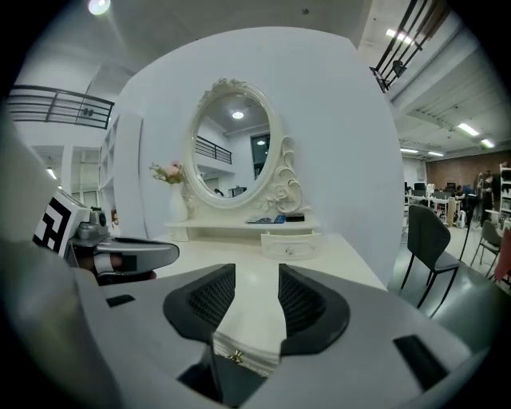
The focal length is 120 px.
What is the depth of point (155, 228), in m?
0.846
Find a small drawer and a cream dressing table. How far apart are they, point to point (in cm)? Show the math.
Small drawer: at (289, 247), depth ≈ 31.5 cm
Cream dressing table: at (339, 255), depth ≈ 30.1 cm
Difference in the image plane ≈ 15.9 cm
Depth difference = 31.5 − 30.1 = 1.4 cm
Distance = √(difference in the image plane² + depth difference²) = √(15.9² + 1.4²) = 16.0 cm
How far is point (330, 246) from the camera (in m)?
0.363
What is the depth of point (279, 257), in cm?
33.1
